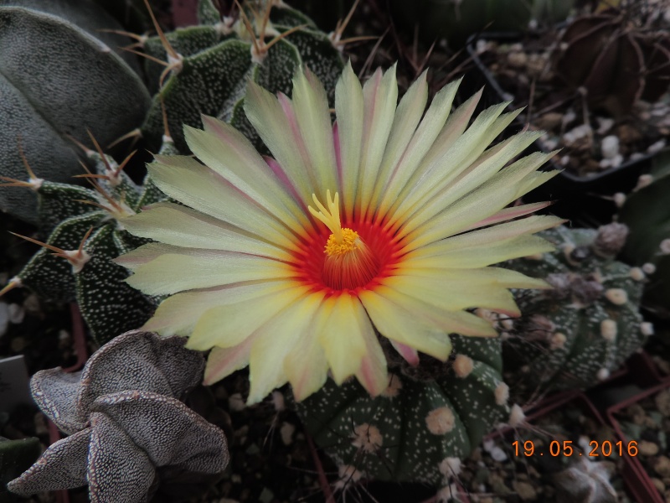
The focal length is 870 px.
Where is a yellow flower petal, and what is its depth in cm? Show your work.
Pixel: (197, 231)
Edges: (123, 220), (289, 253)
Size in pixels = sqrt((289 - 123)^2 + (253 - 220)^2) = 169 px
Real size: about 2.8 cm
Depth = focal length * real size / size in pixels = 870 * 2.8 / 169 = 14.4 cm
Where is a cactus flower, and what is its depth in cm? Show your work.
Pixel: (338, 233)
Edges: (127, 280), (553, 173)
Size in pixels = sqrt((553 - 127)^2 + (280 - 173)^2) = 439 px
Real size: about 7.4 cm
Depth = focal length * real size / size in pixels = 870 * 7.4 / 439 = 14.7 cm
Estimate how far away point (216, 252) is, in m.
0.147
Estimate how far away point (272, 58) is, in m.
0.173
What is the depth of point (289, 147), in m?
0.155
